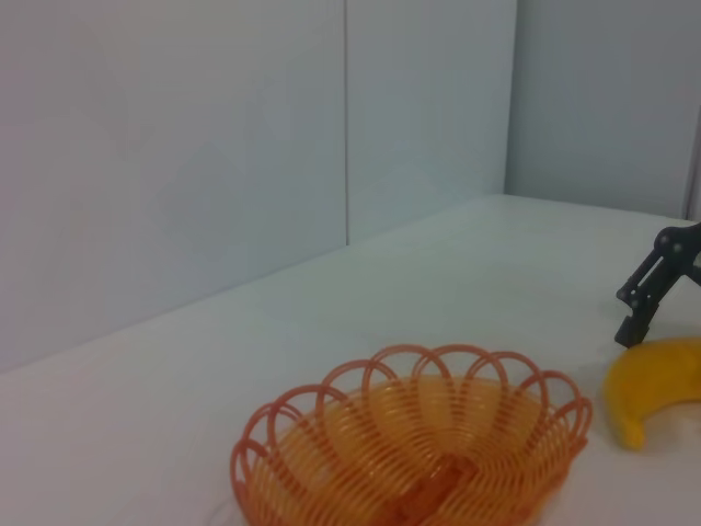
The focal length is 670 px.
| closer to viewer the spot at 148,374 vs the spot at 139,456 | the spot at 139,456 |
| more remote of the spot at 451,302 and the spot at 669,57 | the spot at 669,57 |
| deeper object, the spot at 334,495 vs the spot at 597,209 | the spot at 597,209 |
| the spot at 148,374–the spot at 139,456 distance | 10 cm |
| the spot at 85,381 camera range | 44 cm |
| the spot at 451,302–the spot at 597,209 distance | 38 cm |
